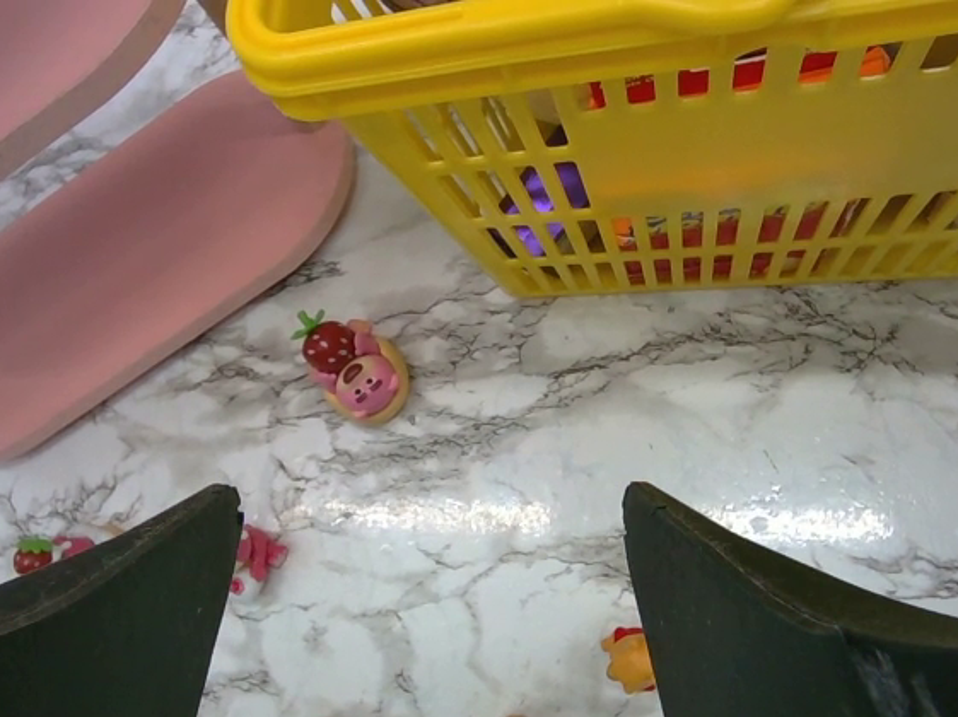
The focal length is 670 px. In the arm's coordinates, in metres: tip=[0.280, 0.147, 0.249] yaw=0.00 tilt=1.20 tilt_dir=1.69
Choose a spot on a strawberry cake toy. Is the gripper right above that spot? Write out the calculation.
Strawberry cake toy: pixel (361, 371)
Spot straight below the gripper: (575, 577)
Error right in the picture ≈ -0.109 m
Error up in the picture ≈ 0.117 m
Picture right, in the arm's axes = (cos(yaw), sin(yaw)) = (cos(0.00), sin(0.00)) = (1.000, 0.000)
Picture up, in the arm's axes = (-sin(yaw), cos(yaw)) = (0.000, 1.000)
Move = error right × picture right + error up × picture up = -0.109 × (1.000, 0.000) + 0.117 × (0.000, 1.000) = (-0.109, 0.117) m
New position = tip + move = (0.280, 0.147) + (-0.109, 0.117) = (0.171, 0.264) m
Length of the move = √((-0.109)² + 0.117²) = 0.160 m
Lined up (within 0.02 m)? 0.160 ≥ 0.02, so no
